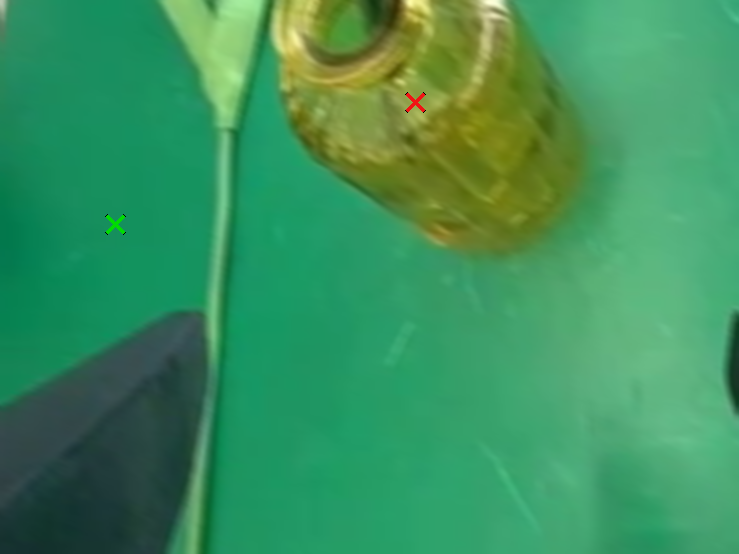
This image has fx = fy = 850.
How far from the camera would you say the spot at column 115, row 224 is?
325 mm.
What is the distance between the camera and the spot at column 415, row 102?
181 mm.
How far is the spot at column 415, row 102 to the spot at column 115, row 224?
179 mm.
